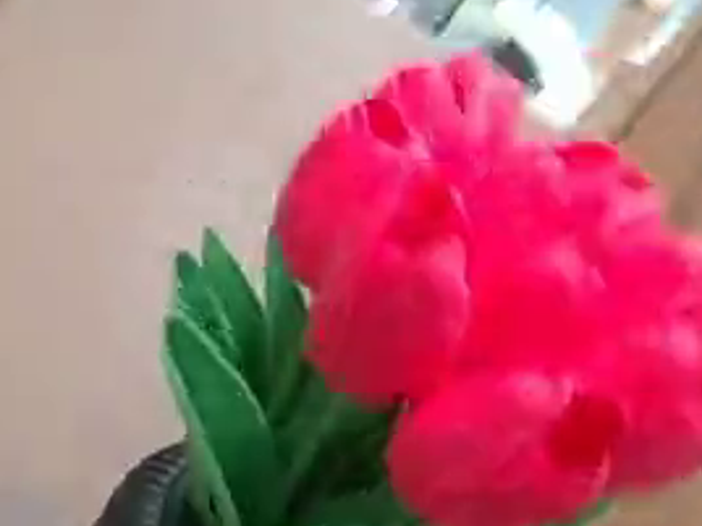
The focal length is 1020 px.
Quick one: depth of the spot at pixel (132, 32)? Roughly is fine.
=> Estimated at 0.80 m.
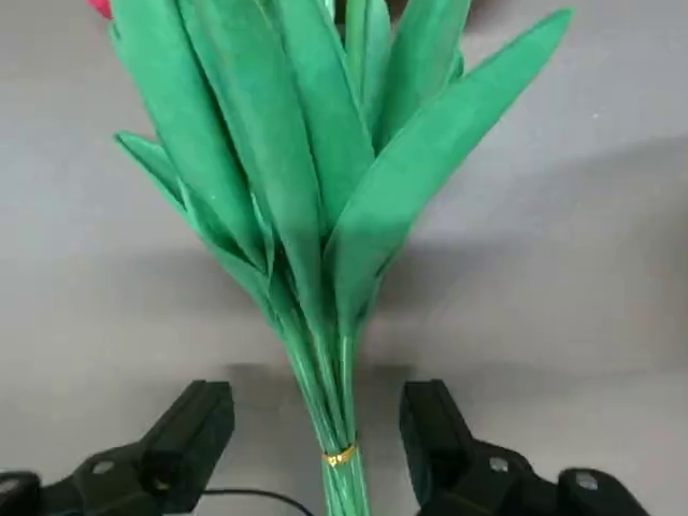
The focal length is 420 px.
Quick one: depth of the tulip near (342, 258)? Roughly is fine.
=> Estimated at 0.13 m.
